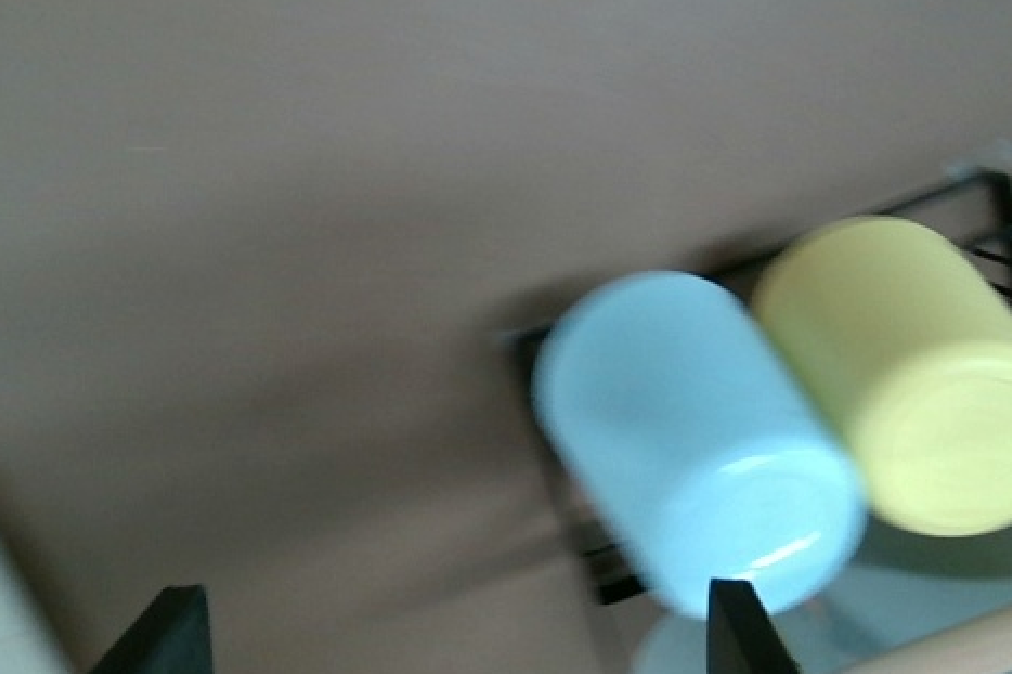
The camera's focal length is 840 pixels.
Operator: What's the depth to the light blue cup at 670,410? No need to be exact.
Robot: 23 centimetres
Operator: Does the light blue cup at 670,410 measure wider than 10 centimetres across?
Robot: no
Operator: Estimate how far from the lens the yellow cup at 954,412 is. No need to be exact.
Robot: 21 centimetres
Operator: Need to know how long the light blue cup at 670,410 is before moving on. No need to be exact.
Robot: 11 centimetres
